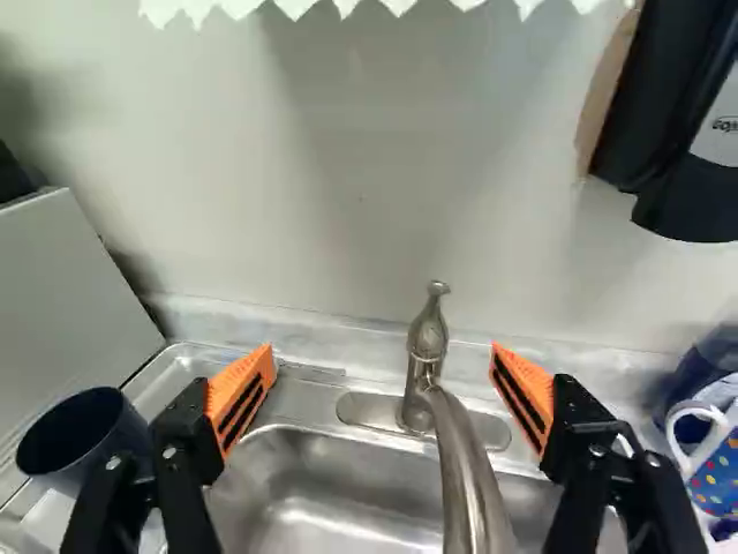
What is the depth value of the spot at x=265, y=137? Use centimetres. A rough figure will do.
33 cm

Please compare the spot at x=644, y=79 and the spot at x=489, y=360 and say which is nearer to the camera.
the spot at x=644, y=79

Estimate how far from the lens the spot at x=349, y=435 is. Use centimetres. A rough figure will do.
41 cm

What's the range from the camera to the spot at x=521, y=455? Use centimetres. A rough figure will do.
38 cm

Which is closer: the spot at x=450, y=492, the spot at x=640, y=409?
the spot at x=450, y=492

